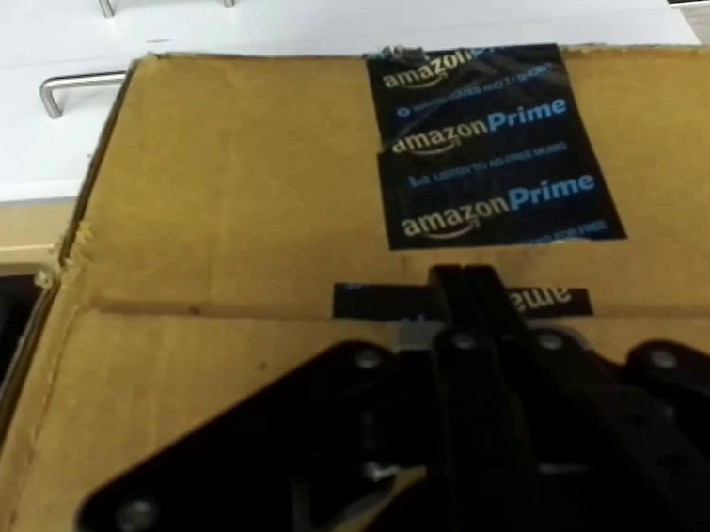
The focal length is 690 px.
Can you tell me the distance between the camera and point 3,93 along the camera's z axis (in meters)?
0.50

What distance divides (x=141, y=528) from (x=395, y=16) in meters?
0.49

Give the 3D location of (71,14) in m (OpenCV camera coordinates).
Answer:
(-0.238, -0.212, 0.570)

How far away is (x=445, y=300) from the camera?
0.491 feet

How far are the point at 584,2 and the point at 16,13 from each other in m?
0.47

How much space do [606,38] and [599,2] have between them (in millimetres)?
49

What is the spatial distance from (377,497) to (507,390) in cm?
3.5

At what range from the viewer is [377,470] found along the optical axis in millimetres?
125

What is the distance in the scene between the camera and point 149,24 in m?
0.55

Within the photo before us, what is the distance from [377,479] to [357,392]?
22 mm

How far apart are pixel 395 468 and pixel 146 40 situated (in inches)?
19.18

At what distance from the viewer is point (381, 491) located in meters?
0.13

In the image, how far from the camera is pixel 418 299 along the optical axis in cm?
24.3

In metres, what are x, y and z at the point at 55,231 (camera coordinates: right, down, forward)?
(-0.178, -0.020, 0.406)

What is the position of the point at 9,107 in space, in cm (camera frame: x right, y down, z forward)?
(-24.8, -11.4, 48.9)

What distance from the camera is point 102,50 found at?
0.53 meters

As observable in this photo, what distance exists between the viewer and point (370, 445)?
12.3 centimetres

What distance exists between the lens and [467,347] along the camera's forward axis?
0.13 m
